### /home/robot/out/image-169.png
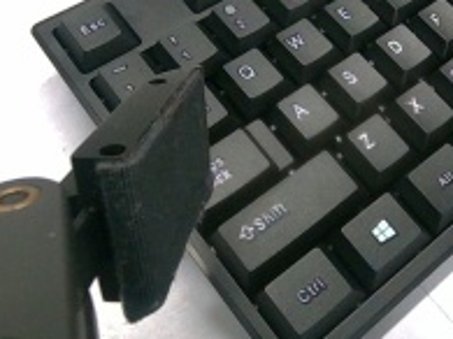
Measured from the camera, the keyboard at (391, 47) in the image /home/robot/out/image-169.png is 14.5 centimeters away.
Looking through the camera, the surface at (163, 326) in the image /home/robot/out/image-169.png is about 13.7 centimeters away.
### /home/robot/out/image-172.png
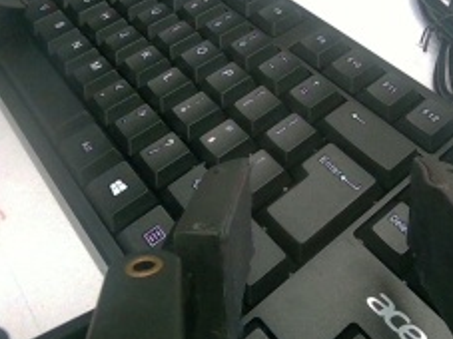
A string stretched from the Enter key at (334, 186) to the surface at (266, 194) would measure 2.2 centimeters.
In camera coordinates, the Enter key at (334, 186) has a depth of 13.5 centimeters.
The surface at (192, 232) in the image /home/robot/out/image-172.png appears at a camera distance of 7.4 centimeters.
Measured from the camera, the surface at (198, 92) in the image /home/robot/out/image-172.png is 17.7 centimeters away.
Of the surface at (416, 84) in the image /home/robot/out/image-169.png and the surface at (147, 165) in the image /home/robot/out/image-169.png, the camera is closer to the surface at (147, 165) in the image /home/robot/out/image-169.png.
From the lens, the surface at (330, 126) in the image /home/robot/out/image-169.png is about 13.7 centimeters away.
